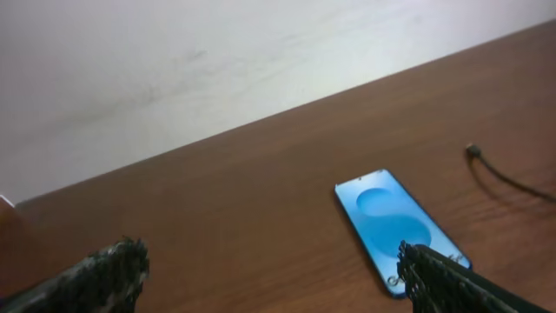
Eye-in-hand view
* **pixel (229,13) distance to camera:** 0.517 meters
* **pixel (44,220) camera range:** 0.534 meters
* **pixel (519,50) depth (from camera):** 0.549 meters
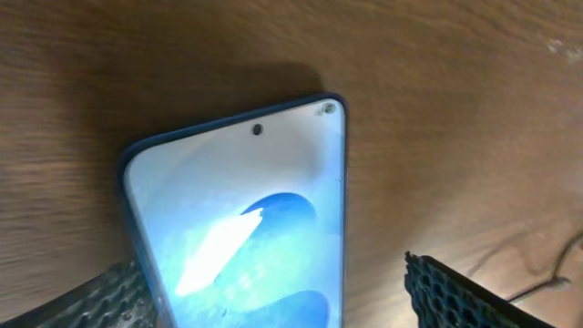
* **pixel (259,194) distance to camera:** 0.091 meters
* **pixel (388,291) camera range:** 0.181 meters
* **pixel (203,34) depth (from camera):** 0.083 meters
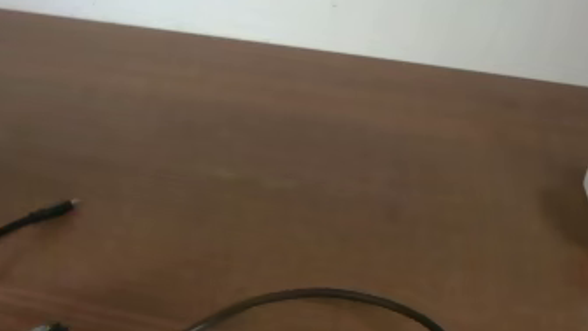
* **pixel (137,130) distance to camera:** 0.463 meters
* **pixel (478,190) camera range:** 0.412 meters
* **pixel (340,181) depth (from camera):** 0.415 meters
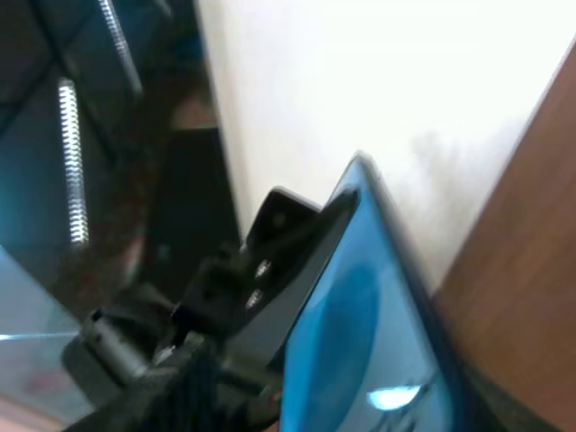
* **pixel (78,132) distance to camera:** 2.430 meters
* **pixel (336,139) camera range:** 0.491 meters
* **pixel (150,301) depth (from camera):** 0.271 meters
